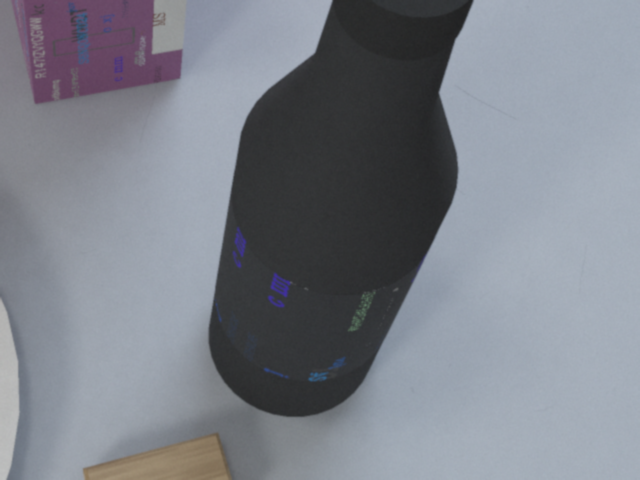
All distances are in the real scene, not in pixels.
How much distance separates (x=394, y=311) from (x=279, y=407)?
7.6 cm

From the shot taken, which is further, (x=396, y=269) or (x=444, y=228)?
(x=444, y=228)

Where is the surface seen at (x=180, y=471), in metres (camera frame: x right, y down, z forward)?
(-0.046, 0.077, 0.468)

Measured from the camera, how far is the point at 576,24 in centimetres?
57.6

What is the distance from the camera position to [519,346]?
1.690 feet

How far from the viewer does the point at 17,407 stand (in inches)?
18.36

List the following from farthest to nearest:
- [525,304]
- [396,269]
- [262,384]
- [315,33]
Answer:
[315,33] > [525,304] > [262,384] > [396,269]

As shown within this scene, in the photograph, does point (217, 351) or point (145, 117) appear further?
point (145, 117)

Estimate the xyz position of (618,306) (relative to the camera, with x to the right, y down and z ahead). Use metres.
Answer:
(0.111, 0.025, 0.527)

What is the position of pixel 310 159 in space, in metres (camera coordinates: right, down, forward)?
(-0.002, -0.020, 0.348)

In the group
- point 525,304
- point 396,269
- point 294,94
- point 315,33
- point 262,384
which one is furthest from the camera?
point 315,33

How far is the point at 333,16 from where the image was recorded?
12.31 inches

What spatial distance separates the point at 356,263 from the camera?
1.212ft

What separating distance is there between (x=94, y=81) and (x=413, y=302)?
0.472 feet

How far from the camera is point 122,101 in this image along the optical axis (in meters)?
0.535

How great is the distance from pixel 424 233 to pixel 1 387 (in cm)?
17.2

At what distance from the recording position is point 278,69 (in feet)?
1.803

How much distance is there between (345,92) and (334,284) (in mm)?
74

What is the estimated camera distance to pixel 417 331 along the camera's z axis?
512mm

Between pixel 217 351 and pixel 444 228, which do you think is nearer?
pixel 217 351

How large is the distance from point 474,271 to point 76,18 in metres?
0.171

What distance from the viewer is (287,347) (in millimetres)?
432
